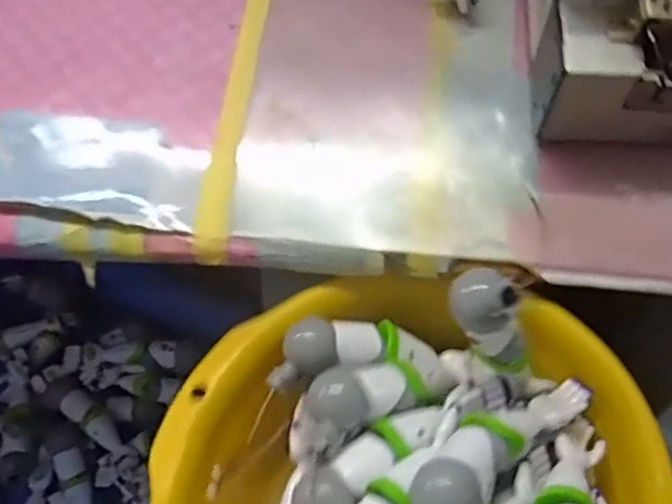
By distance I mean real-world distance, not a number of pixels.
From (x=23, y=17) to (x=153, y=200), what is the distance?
18.1 centimetres

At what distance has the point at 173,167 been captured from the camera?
0.455m

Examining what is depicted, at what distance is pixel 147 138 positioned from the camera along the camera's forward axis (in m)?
0.465

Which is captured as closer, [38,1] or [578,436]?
[578,436]

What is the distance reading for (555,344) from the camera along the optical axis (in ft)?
1.398

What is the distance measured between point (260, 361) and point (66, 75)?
240 millimetres

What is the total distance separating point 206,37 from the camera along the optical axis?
496 millimetres

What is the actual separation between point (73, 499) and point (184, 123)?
1.743 feet

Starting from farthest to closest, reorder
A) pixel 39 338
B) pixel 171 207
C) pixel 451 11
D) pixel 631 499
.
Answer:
pixel 39 338 → pixel 451 11 → pixel 171 207 → pixel 631 499

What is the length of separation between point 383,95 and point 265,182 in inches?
4.13

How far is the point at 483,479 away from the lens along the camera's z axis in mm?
344

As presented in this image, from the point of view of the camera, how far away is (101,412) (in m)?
0.798

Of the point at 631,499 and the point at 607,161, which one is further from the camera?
the point at 607,161

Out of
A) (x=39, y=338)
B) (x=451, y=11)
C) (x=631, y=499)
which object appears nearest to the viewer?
(x=631, y=499)

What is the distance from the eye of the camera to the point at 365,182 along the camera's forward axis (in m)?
0.450

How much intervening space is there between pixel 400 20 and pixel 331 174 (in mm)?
135

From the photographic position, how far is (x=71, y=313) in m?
0.870

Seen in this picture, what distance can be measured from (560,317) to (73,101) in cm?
35.9

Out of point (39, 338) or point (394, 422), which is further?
point (39, 338)

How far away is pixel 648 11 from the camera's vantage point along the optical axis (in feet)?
1.199

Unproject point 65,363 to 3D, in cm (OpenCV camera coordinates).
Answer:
(-30.9, 13.0, 82.9)

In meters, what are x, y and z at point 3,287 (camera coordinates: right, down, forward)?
(-0.419, 0.046, 0.923)

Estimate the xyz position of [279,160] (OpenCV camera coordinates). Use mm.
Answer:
(-35, -61, 456)
